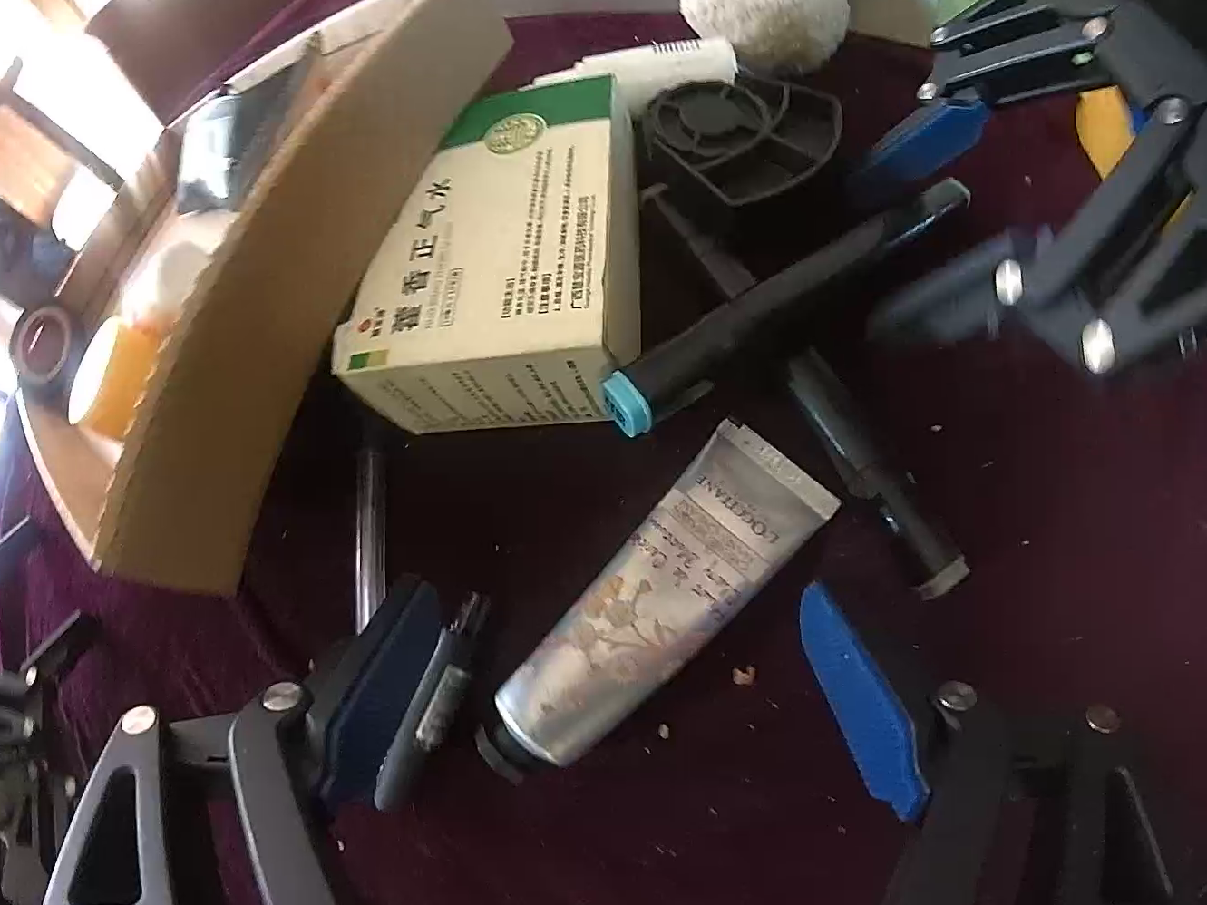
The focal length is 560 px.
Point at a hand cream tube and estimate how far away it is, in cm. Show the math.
Pixel: (744, 506)
Opposite edges: (598, 576), (692, 655)
Apparent size = √((692 - 598)² + (655 - 576)²) = 123 px
Actual size ≈ 2.9 cm
Depth = focal length · actual size / apparent size = 560 · 2.9 / 123 = 13.2 cm
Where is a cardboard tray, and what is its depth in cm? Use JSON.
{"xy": [160, 506], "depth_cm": 9.1}
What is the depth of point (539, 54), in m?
0.22
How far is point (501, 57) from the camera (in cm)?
16.6
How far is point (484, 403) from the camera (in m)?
0.14
